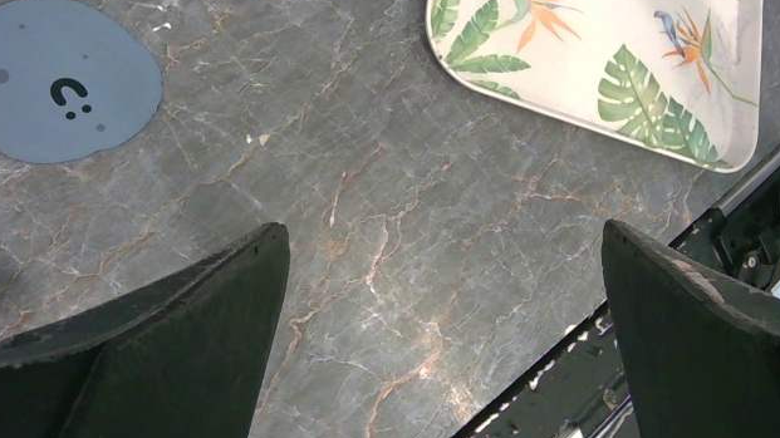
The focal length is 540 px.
**Question:** What's the left-right separation from the fingertips to the blue coaster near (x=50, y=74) (centimeters)? Answer in a sentence.
**Answer:** To line the gripper up with the blue coaster, it needs to move 19.3 centimeters to the left.

**Question:** How far to go forward till I'm level with the blue coaster (centimeters)? Answer in a sentence.
**Answer:** The blue coaster lies ahead of the gripper tips, along the gripper axis, by 12.2 centimeters.

